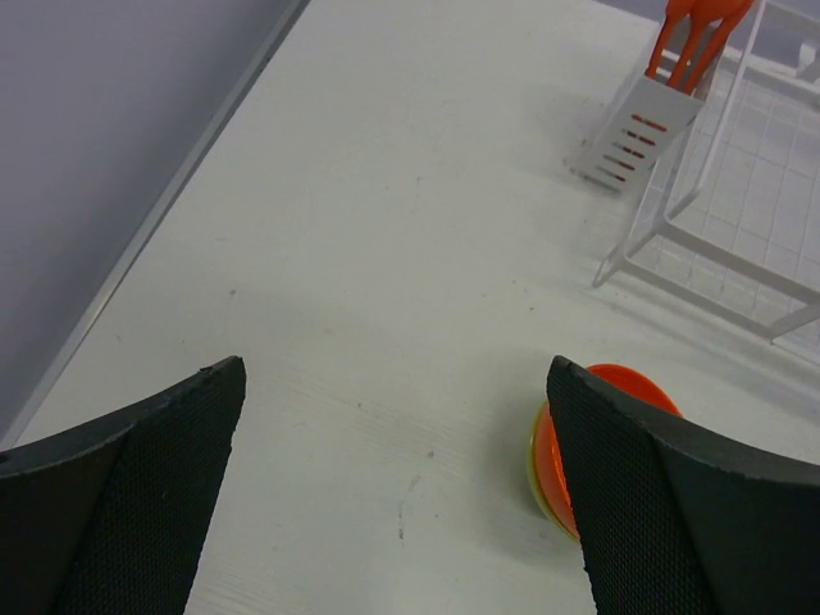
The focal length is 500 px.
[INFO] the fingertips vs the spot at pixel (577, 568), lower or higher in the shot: higher
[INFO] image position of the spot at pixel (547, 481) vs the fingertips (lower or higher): lower
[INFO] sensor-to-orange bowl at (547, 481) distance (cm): 27.8
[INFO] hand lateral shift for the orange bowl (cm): right by 8.1
